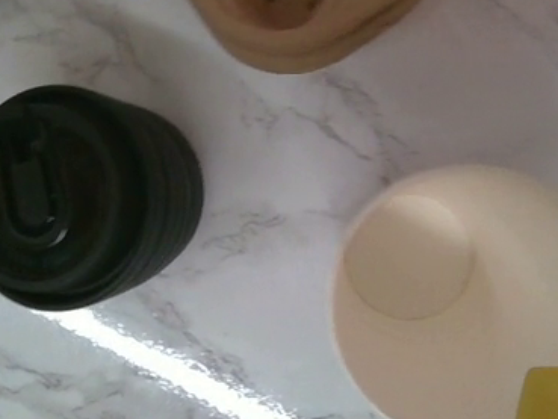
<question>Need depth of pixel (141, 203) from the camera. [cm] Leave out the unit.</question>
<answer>22.1</answer>
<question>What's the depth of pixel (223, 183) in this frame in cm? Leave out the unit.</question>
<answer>29.7</answer>
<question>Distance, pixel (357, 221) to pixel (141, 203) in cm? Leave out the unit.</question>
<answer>10.6</answer>
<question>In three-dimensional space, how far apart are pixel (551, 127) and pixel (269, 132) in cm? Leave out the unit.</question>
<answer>13.5</answer>
